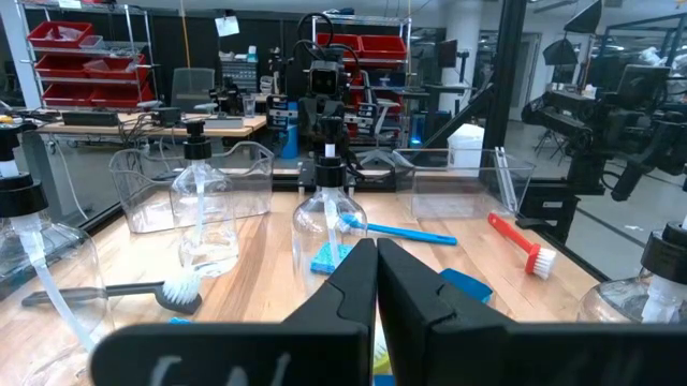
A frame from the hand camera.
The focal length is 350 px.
The left-right offset of the bottle near column 201, row 187 with respect to the end effector is 182 mm left.
The alignment correction needed for the blue sponge near column 323, row 263 in the gripper frame is 31 mm left and 109 mm down.
The bottle near column 201, row 187 appears at a camera distance of 408 mm.
